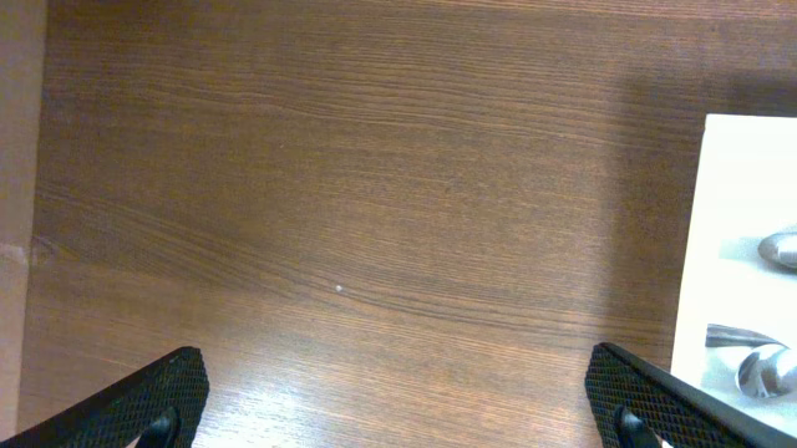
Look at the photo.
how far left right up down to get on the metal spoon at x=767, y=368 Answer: 0.278 meters right and 0.159 meters down, then it's aligned.
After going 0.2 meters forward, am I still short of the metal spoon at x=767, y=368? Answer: nope
